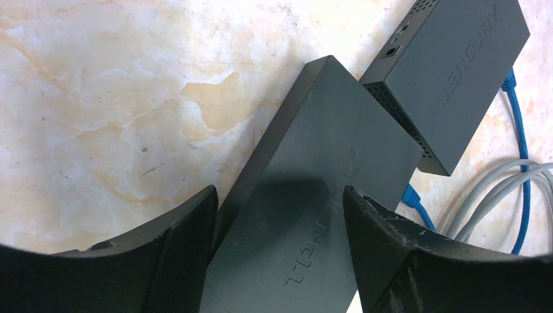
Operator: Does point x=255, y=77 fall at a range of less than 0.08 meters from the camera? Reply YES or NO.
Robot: NO
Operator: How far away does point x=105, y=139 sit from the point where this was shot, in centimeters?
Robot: 12.8 centimeters
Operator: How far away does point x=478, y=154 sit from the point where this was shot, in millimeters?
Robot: 273 millimeters
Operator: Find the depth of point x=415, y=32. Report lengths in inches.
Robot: 7.1 inches
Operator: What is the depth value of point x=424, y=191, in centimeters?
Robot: 23.9 centimeters
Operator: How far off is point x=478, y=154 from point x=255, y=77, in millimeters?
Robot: 241 millimeters
